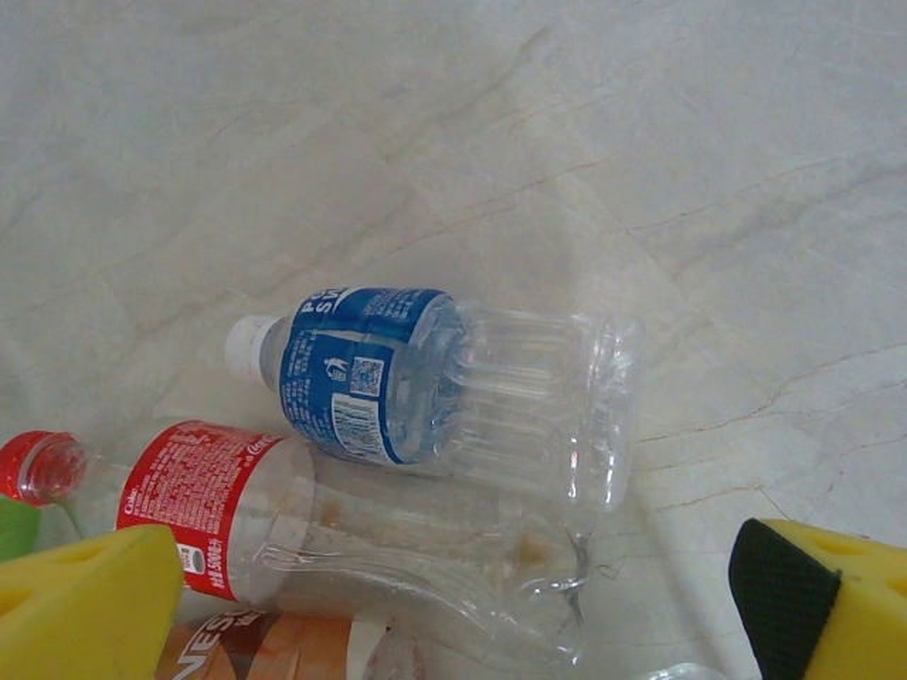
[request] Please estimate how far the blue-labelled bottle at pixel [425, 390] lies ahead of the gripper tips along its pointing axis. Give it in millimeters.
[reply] ~83 mm
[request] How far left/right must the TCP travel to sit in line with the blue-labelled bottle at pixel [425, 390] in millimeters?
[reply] 9 mm to the left
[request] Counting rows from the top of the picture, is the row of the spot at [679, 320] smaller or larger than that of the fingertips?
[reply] smaller
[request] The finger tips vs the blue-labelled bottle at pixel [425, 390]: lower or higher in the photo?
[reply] lower
